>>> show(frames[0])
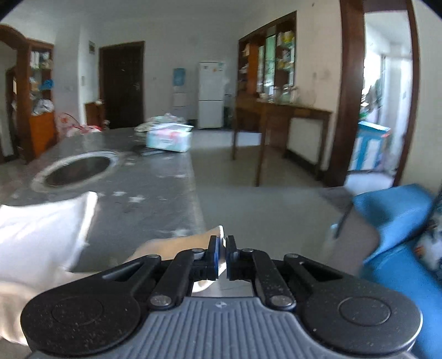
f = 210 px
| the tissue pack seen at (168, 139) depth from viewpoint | 2 ft |
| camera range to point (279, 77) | 9 ft |
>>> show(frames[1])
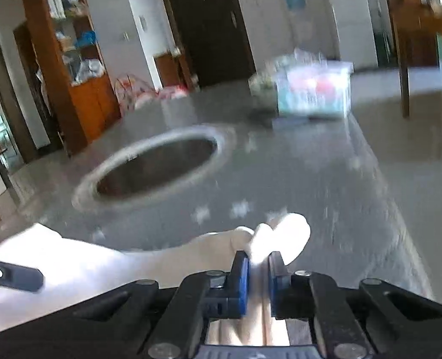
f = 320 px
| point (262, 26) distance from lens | 13 ft |
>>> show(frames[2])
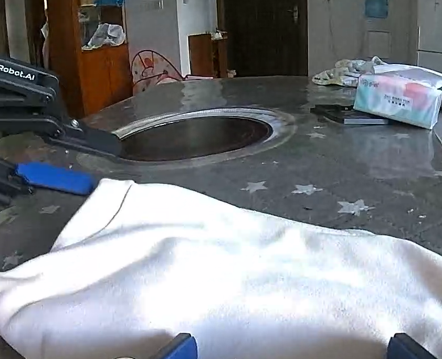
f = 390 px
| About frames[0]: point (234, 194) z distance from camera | 6 ft |
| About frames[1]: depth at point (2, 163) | 11 ft |
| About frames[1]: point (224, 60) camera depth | 14 ft |
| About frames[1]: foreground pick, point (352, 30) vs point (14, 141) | point (352, 30) |
